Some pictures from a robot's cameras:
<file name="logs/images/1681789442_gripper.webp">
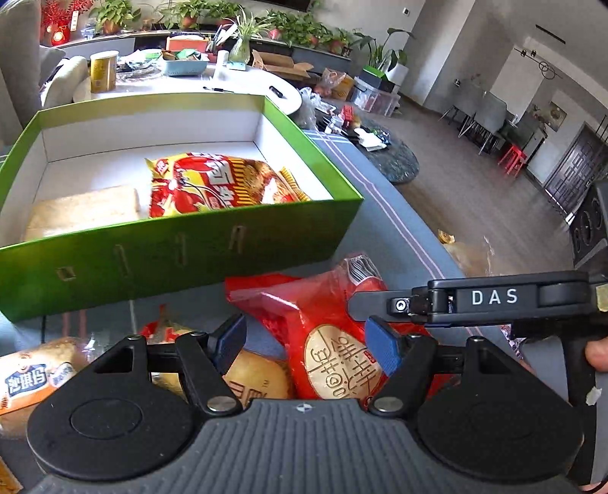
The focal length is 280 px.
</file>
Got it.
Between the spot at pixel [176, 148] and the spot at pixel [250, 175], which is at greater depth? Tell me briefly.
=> The spot at pixel [176, 148], by depth.
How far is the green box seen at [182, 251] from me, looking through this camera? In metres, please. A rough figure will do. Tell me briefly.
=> 0.16 meters from the camera.
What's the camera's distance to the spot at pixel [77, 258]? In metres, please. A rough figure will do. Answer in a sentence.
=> Its depth is about 0.12 meters.
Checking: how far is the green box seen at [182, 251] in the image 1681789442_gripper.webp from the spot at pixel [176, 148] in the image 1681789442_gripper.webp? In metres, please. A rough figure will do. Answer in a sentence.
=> My estimate is 0.20 meters.
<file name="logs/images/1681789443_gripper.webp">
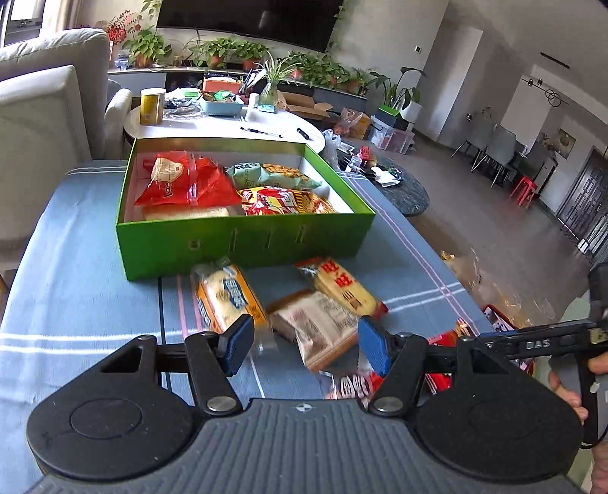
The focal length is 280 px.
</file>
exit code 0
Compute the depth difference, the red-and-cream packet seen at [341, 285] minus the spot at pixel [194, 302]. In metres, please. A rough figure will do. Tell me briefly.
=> by 0.04 meters
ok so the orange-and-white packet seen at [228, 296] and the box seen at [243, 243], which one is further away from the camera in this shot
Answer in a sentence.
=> I think the box.
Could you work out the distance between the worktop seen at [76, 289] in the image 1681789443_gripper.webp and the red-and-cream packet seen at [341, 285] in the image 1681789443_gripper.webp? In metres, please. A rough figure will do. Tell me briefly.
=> Approximately 0.27 meters.
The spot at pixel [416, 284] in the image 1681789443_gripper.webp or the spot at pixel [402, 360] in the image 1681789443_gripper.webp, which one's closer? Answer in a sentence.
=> The spot at pixel [402, 360] in the image 1681789443_gripper.webp is nearer.
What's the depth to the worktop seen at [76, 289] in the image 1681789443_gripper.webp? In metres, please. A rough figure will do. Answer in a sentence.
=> I'd estimate 0.21 meters.
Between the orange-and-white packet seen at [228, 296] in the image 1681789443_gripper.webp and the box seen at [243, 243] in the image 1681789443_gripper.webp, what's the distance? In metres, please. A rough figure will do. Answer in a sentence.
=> That's roughly 0.07 meters.
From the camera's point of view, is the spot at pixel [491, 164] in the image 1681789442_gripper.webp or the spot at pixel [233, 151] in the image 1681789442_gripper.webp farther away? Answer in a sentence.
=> The spot at pixel [491, 164] in the image 1681789442_gripper.webp is more distant.
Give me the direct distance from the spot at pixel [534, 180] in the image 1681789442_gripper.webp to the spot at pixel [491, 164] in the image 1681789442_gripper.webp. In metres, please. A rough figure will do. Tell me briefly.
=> Straight line: 1.74 meters.
